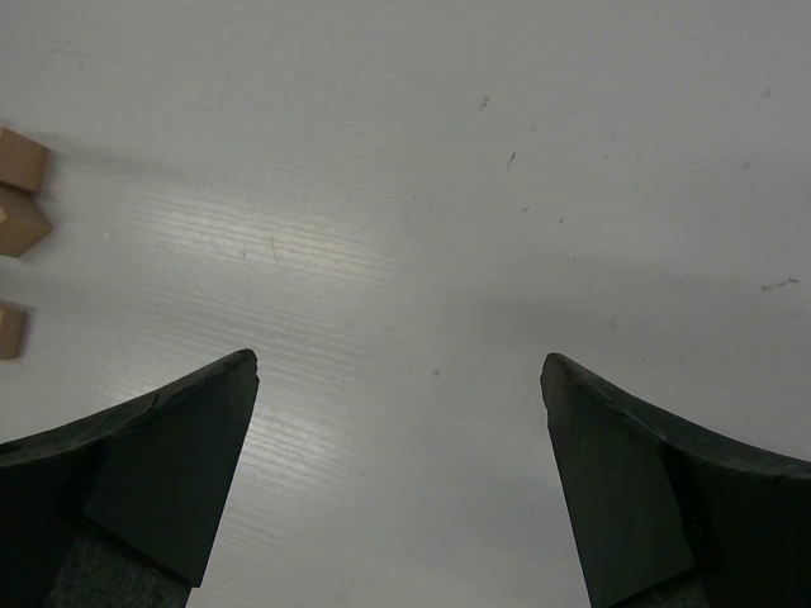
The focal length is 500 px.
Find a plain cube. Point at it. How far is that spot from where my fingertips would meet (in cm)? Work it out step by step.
Where the fingertips would meet: pixel (397, 363), depth ~ 14.9 cm
Plain cube: pixel (23, 224), depth ~ 28.0 cm
Ahead = object depth - fingertip depth = 28.0 - 14.9 = 13.1 cm
Right of the fingertips ~ -21.8 cm
Down from the fingertips ~ -6.2 cm
Distance = sqrt(ahead**2 + right**2 + down**2) = sqrt(13.1**2 + (-21.8)**2 + (-6.2)**2) = 26.2 cm
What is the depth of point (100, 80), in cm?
30.5
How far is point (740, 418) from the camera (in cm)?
24.4
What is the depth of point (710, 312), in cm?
25.0
